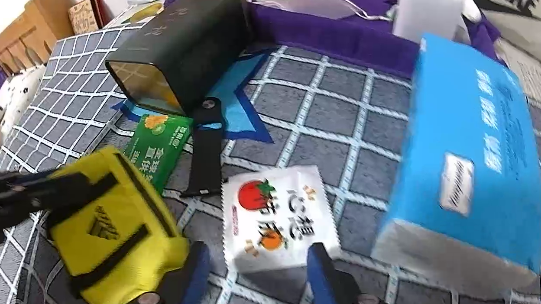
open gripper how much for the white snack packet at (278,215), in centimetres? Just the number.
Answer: 6.3
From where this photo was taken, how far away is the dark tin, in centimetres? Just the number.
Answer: 17.7
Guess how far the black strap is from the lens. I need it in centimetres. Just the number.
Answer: 18.6
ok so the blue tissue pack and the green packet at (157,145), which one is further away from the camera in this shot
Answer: green packet
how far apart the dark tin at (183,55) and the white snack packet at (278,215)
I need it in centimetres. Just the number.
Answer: 13.4
